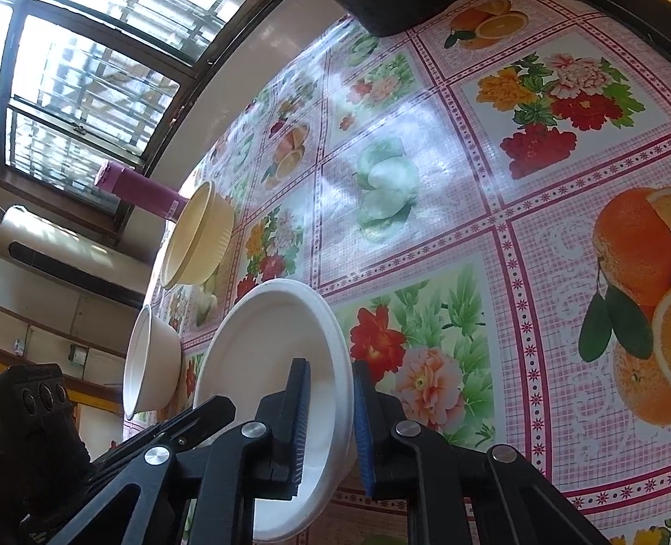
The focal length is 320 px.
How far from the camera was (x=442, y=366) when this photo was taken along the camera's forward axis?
128mm

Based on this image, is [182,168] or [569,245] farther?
[182,168]

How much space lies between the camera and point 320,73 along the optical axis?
373mm

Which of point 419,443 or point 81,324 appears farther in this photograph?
point 81,324

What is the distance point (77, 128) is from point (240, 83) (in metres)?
1.062

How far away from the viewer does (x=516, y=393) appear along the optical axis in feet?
0.327

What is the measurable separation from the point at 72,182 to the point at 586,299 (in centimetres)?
244.8

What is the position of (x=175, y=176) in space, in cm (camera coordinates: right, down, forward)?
(-84.9, -52.3, 149.5)

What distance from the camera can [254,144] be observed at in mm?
444

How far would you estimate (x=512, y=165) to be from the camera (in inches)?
5.31

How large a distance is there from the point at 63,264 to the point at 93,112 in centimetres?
95.6

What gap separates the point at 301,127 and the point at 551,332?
1.073 feet

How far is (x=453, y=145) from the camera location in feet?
0.550

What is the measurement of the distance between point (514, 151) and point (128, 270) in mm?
2215

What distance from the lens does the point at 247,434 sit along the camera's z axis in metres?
0.074

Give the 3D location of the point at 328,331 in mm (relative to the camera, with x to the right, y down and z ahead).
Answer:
(-3, 22, 119)

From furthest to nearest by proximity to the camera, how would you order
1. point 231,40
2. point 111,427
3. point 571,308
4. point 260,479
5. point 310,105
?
point 111,427, point 231,40, point 310,105, point 571,308, point 260,479

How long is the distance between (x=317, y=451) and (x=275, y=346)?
65mm

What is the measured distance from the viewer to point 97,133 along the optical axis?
51.14 inches

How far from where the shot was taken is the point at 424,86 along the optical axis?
205 mm

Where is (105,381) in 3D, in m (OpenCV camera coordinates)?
(-1.599, 0.741, 1.696)

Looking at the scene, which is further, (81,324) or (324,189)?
(81,324)

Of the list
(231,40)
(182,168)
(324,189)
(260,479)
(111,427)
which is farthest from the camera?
(111,427)
